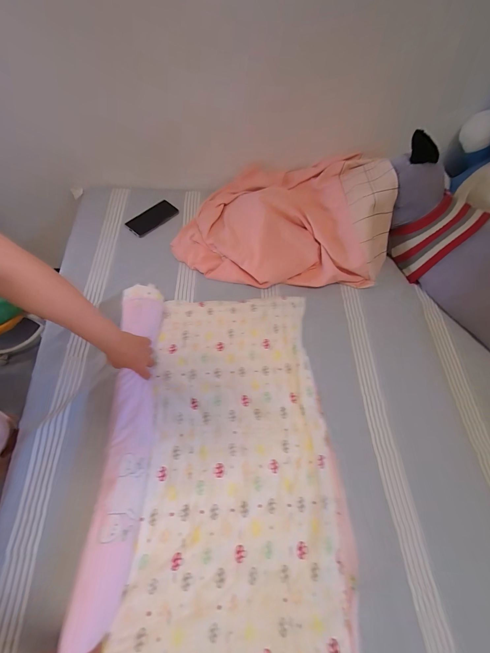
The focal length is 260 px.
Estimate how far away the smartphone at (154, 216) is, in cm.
86.2
